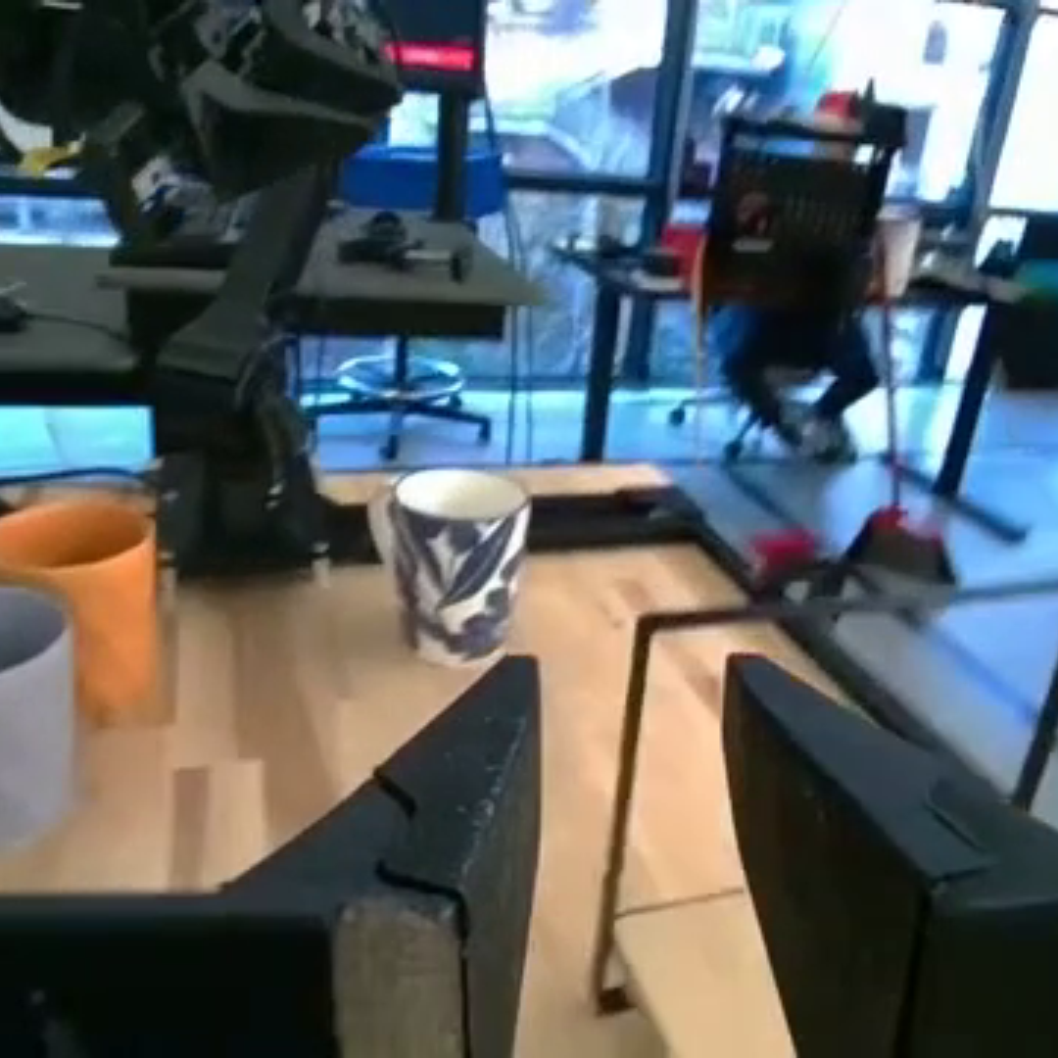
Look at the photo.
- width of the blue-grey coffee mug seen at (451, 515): 0.085 m
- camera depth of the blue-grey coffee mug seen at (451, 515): 0.611 m
